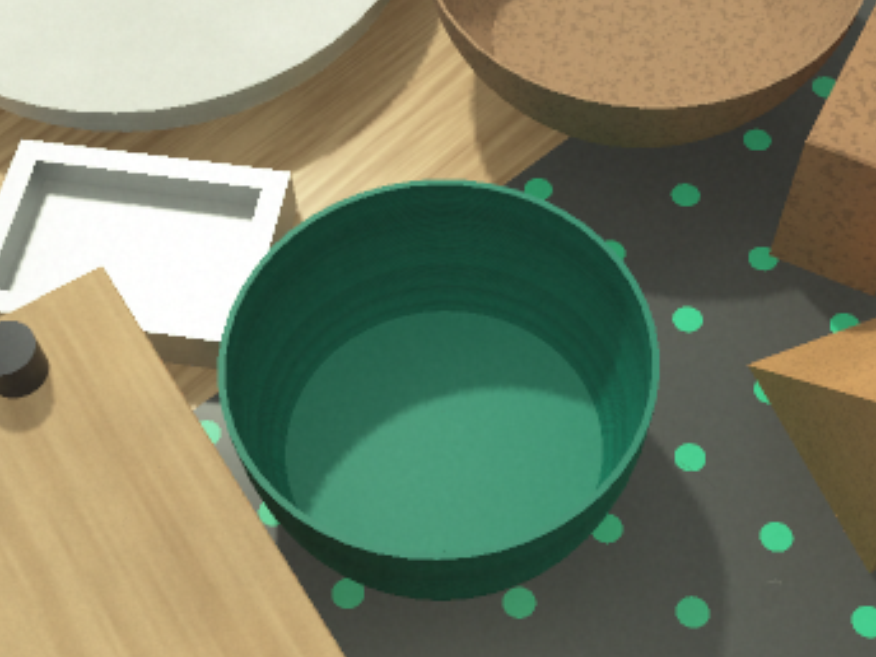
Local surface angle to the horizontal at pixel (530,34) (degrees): 0
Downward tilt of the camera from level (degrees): 58
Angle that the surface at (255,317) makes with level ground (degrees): 87
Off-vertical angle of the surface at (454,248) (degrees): 10
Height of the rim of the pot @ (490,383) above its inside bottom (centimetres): 4.9
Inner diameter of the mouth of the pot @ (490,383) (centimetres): 10.7
